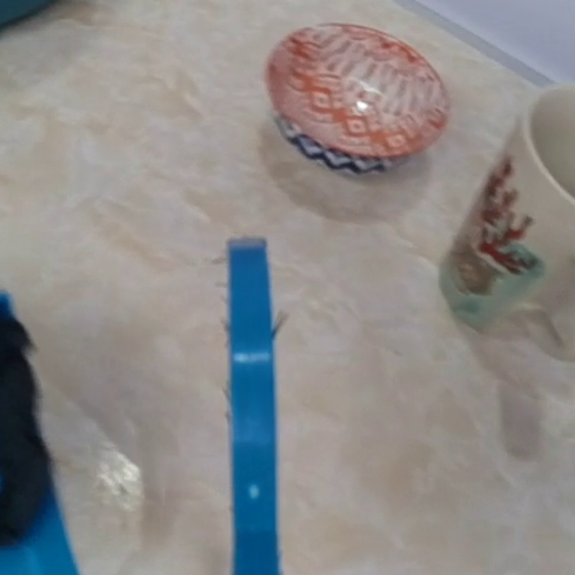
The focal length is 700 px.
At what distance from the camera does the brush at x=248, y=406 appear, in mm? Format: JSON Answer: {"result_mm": 115}
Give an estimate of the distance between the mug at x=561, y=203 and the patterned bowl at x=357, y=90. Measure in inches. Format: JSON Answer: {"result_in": 8.3}
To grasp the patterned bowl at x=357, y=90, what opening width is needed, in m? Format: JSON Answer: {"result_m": 0.117}
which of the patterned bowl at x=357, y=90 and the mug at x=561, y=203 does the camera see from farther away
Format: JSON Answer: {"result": "patterned bowl"}
